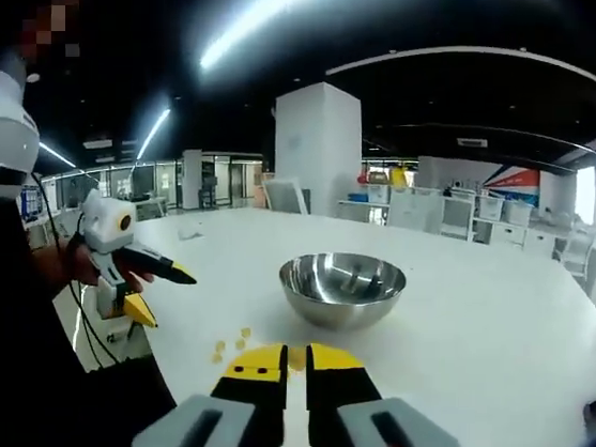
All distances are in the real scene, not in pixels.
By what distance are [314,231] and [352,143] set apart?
116.95 inches

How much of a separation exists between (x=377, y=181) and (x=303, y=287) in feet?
8.347

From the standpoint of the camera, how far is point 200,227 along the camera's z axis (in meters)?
1.182

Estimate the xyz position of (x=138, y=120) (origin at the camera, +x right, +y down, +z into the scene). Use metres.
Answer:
(-3.616, -2.431, 3.817)

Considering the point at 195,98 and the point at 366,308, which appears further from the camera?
the point at 195,98

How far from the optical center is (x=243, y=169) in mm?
6396

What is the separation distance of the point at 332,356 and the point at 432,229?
1.762 meters

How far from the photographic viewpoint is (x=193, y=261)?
63.3cm

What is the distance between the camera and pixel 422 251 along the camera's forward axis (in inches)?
28.89

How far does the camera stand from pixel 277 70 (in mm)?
2849

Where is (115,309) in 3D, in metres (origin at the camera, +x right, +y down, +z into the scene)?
(-0.236, 0.106, 0.203)

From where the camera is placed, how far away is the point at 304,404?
0.610 feet

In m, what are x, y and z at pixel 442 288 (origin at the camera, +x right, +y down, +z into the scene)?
(0.345, 0.149, 0.443)

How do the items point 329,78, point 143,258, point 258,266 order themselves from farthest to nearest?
point 329,78 → point 258,266 → point 143,258

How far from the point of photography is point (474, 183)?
5.851 meters

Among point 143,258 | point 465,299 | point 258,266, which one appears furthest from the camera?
point 258,266

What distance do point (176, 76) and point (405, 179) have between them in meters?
3.647

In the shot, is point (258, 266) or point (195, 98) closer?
point (258, 266)

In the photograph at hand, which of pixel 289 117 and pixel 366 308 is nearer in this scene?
pixel 366 308

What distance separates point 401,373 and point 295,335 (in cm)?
16.9

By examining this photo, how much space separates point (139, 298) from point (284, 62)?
342.9cm

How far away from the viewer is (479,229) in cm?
181.0

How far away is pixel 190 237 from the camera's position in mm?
935
